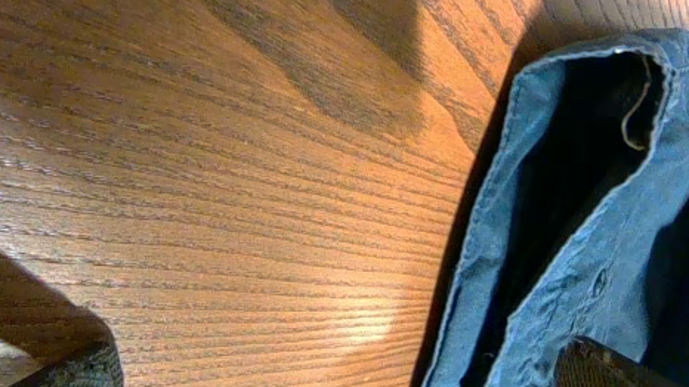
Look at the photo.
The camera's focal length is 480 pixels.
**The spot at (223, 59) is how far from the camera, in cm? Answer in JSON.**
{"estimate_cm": 8.9}

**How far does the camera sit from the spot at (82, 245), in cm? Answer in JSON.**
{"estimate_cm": 8.4}

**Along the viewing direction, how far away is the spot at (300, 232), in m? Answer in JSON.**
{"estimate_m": 0.121}

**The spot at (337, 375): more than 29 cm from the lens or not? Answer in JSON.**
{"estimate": false}

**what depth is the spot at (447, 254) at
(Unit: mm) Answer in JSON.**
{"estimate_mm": 180}

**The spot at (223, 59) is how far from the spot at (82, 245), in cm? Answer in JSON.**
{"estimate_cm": 4.2}

